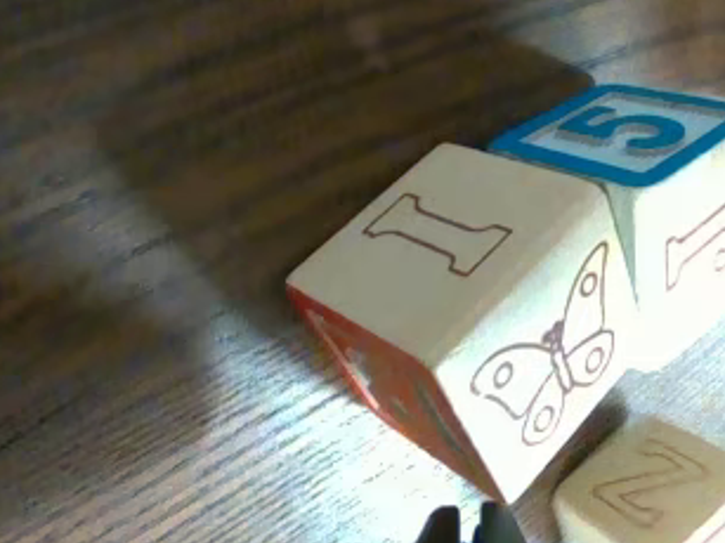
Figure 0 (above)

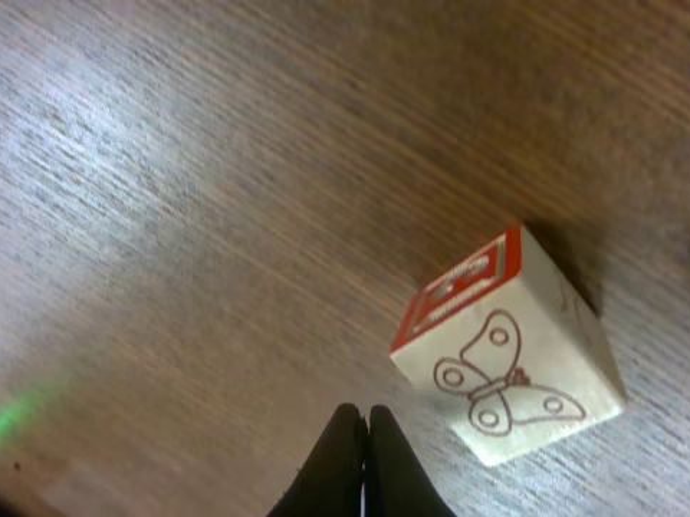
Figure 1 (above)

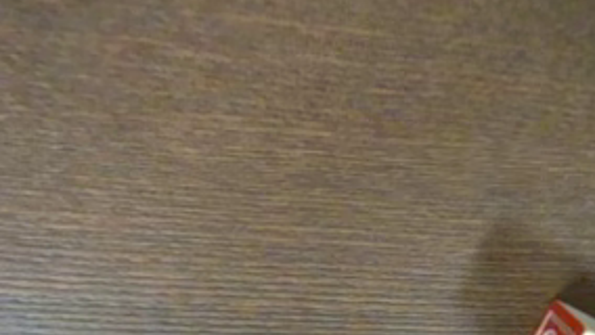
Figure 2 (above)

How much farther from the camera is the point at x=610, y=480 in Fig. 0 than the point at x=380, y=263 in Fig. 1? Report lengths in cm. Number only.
4.2
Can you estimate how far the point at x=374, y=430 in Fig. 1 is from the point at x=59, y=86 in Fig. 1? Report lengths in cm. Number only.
11.9
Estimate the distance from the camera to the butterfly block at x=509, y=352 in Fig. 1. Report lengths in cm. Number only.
7.8
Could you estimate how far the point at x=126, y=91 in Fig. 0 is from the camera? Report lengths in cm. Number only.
8.3
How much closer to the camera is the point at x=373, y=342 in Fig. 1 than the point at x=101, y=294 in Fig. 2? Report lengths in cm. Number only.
8.6
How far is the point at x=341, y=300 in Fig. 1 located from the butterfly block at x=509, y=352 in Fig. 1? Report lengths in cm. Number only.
5.2
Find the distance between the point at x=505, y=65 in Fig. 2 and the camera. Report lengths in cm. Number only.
19.5
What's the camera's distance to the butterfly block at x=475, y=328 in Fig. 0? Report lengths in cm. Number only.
8.2
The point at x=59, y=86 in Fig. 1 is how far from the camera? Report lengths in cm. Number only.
12.5
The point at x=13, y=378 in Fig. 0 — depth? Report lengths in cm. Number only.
8.5
